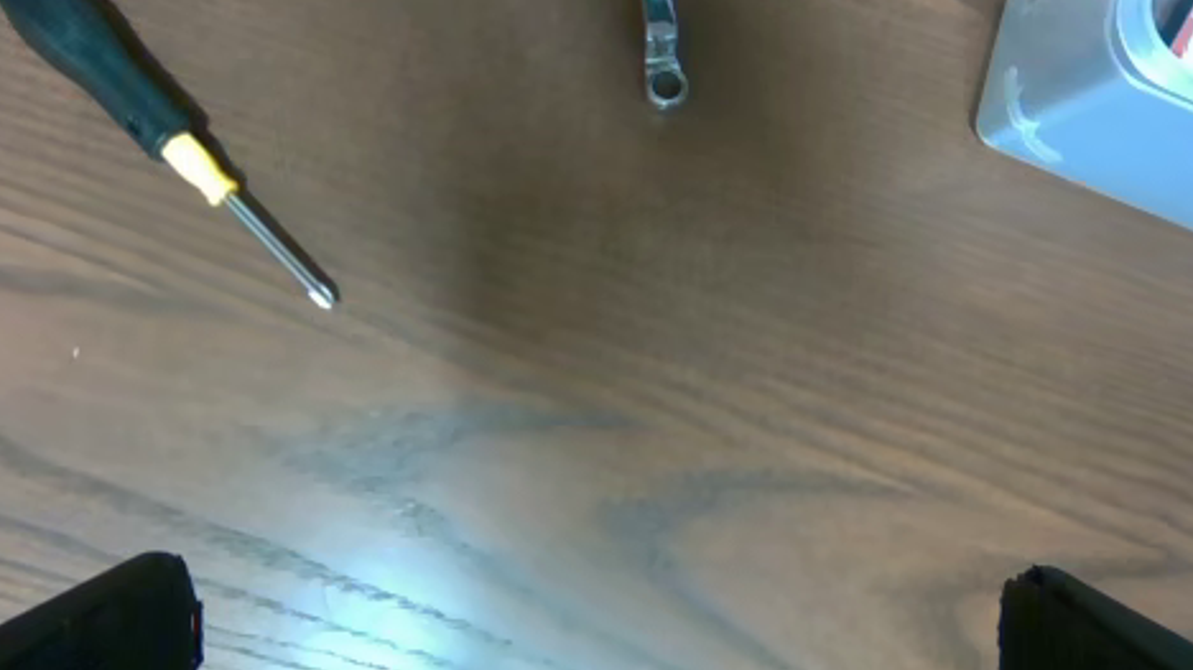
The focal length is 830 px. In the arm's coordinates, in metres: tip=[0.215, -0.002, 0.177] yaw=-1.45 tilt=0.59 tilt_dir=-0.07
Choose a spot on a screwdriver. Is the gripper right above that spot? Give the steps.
Screwdriver: pixel (164, 136)
Going straight down, the gripper lands at: (528, 479)
Error right in the picture: about -0.122 m
Error up in the picture: about 0.110 m
Picture right, in the arm's axes = (cos(yaw), sin(yaw)) = (cos(-1.45), sin(-1.45)) = (0.121, -0.993)
Picture up, in the arm's axes = (-sin(yaw), cos(yaw)) = (0.993, 0.121)
Move = error right * picture right + error up * picture up = -0.122 * (0.121, -0.993) + 0.110 * (0.993, 0.121) = (0.094, 0.134) m
New position = tip + move = (0.215, -0.002) + (0.094, 0.134) = (0.309, 0.132) m
Distance to move = sqrt(0.094^2 + 0.134^2) = 0.164 m
Lined up (within 0.02 m)? 0.164 >= 0.02, so no
